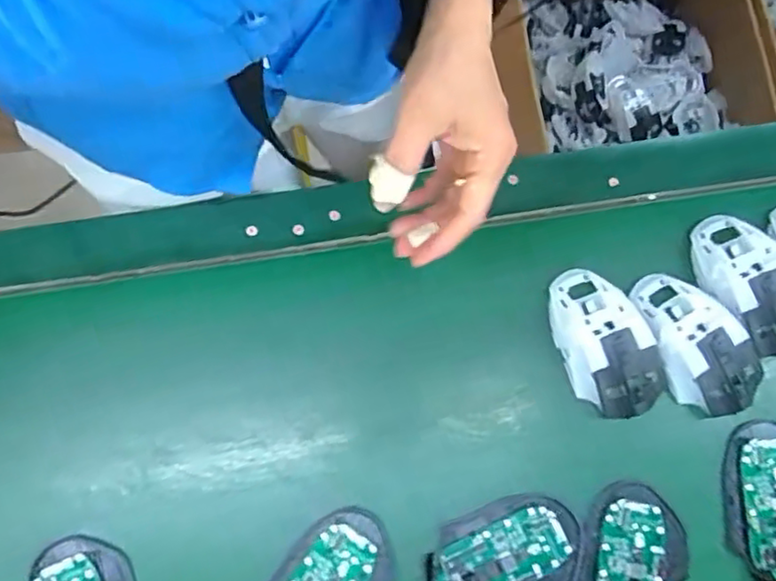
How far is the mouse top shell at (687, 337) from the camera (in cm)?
48.6
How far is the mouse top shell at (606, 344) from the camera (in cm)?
48.3
